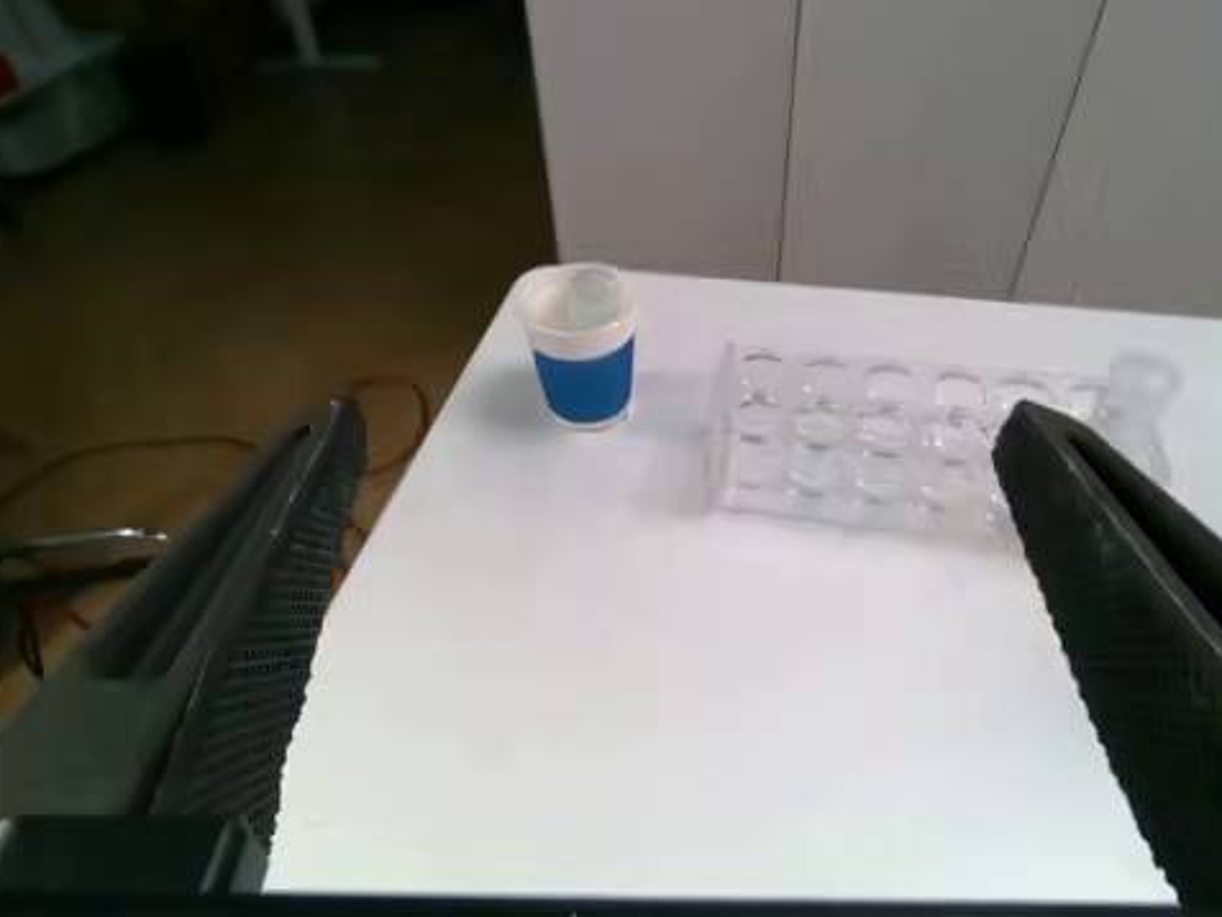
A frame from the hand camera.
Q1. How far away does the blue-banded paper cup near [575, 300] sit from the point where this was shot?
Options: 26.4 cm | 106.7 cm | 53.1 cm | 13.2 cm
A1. 53.1 cm

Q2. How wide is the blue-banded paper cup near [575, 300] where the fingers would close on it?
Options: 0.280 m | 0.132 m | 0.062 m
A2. 0.062 m

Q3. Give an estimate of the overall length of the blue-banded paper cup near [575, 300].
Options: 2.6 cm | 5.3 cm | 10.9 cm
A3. 10.9 cm

